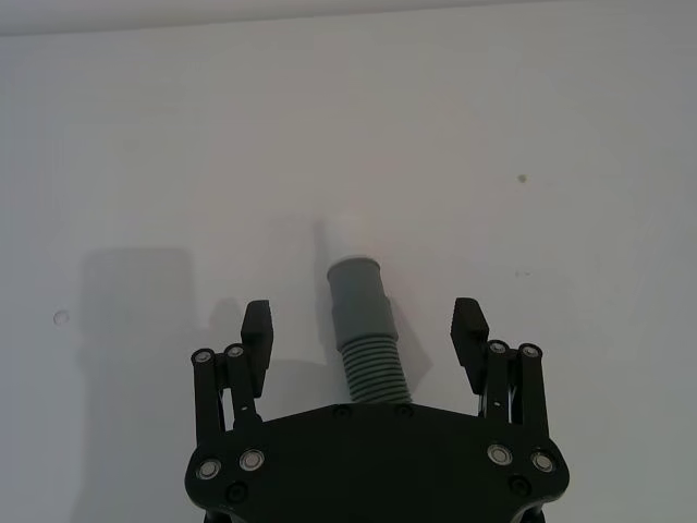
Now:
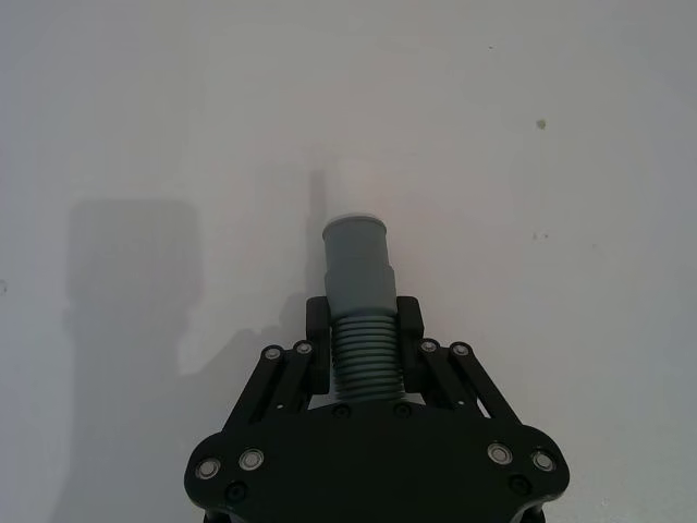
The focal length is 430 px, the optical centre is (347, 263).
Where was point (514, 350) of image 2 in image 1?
hidden
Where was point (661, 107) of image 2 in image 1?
[631, 160]
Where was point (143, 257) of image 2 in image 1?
[179, 292]
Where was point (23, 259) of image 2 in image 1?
[80, 294]
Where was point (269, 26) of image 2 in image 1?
[287, 95]
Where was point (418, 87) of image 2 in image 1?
[416, 145]
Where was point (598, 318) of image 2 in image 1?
[576, 346]
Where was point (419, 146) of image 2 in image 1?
[417, 196]
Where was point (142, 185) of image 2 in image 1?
[179, 231]
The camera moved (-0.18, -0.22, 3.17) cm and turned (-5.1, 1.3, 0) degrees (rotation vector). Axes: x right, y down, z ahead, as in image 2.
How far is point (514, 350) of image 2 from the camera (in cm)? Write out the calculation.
In image 1: hidden, so can't triangulate
Estimated depth ≈ 19.2 cm
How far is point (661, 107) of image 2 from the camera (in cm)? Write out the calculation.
In image 1: (631, 160)
Lens distortion: small
Corrected for the turn = (631, 160) rotated by (5.1, -1.3, 0) degrees = (624, 120)
Disparity in x = 624 − 661 = -37 px
Pixels from centre = 624 − 347 = 277 px
Depth = (focal length × move right − pixels from centre × move ahead) ÷ disparity = (430 × (-0.18) − 277 × 3.17) ÷ (-37) = (-77.4 − 878.09) ÷ (-37) = -955.49 ÷ (-37) = 25.8 cm
